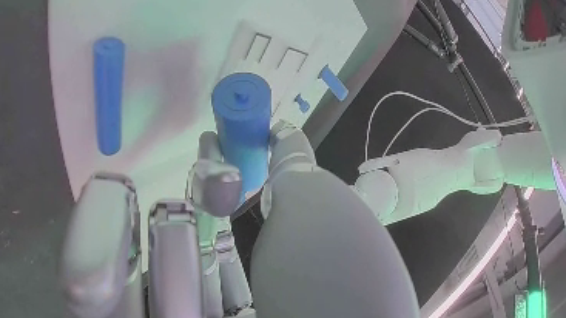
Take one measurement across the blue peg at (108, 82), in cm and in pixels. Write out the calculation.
True span: about 4.9 cm
Endpoints: (108, 37), (108, 155)
Span in pixels = 155 - 37 = 118 px
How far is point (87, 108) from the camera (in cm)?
8.4
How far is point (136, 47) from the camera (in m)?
0.084
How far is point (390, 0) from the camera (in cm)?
27.3
